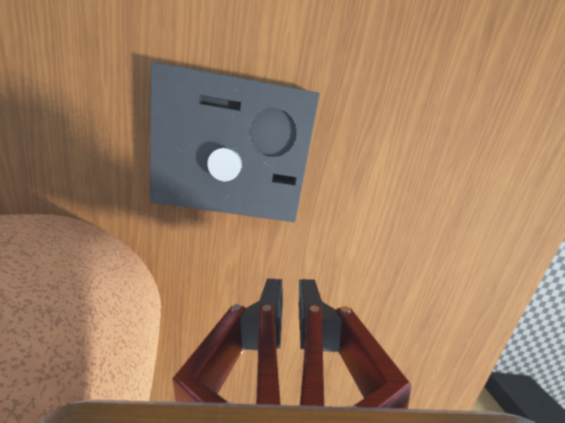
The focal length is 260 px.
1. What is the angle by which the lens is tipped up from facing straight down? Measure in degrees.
18
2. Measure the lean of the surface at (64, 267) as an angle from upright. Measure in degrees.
14
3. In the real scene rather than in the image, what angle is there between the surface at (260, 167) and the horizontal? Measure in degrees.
0
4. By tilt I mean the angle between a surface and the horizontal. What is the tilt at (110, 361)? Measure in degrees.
78
